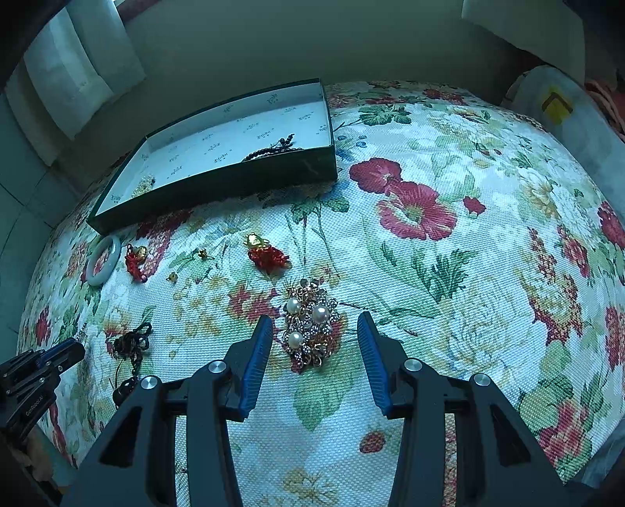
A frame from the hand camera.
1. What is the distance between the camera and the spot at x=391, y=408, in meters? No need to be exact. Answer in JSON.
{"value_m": 0.06}
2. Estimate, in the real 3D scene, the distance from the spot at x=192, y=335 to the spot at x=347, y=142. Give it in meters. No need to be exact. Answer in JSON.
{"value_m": 0.23}
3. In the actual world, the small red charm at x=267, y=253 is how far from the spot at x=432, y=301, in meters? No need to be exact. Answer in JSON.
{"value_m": 0.11}
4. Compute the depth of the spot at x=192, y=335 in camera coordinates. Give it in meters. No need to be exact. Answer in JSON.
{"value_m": 0.15}
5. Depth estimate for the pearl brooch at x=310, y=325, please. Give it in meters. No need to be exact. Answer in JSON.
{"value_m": 0.12}
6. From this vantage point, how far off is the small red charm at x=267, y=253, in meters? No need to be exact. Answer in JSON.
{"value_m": 0.15}
